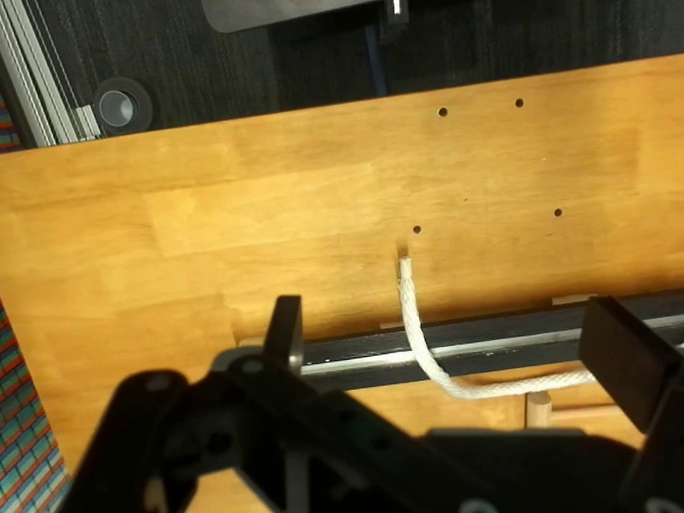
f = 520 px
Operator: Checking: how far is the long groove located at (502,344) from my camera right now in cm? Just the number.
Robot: 58.5
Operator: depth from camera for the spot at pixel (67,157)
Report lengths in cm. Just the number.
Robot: 59.0
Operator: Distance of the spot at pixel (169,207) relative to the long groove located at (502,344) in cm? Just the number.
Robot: 41.1
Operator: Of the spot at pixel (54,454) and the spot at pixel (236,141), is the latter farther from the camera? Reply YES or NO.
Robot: NO
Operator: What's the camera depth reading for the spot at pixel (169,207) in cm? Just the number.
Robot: 60.6
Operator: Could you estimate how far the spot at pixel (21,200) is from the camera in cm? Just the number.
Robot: 60.9
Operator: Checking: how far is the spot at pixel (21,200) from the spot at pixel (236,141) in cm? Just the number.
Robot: 26.4
